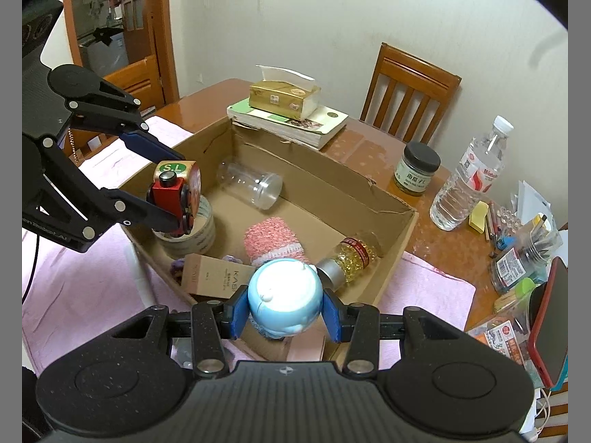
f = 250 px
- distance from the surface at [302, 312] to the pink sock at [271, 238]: 7.3in
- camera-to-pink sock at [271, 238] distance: 12.0in
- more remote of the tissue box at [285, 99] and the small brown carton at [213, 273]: the tissue box
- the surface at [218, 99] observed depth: 23.3in
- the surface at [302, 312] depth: 4.9in
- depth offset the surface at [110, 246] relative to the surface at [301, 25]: -26.6in
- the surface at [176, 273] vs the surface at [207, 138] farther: the surface at [207, 138]
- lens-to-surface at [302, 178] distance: 13.5in
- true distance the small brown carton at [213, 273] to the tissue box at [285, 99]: 15.4in
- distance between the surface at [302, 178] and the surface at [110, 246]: 12.0in
